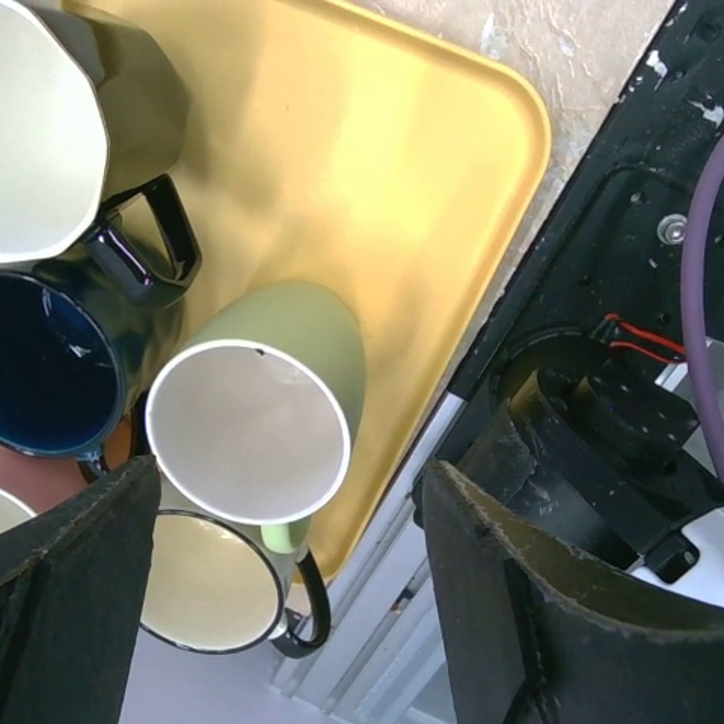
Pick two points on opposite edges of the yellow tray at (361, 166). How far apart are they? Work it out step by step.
True size ≈ 18.1 cm
Edge pixels: (190, 291), (546, 158)
Size in pixels = √((546 - 190)² + (291 - 158)²) = 380 px
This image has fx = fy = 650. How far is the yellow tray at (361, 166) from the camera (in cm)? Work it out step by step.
Depth = focal length × true size / size in pixels = 650 × 18.1 / 380 = 31.0 cm
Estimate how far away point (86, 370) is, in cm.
33.4
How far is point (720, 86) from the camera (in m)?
0.255
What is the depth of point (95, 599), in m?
0.105
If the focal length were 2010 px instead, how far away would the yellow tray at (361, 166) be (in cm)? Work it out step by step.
Depth = focal length × true size / size in pixels = 2010 × 18.1 / 380 = 95.7 cm
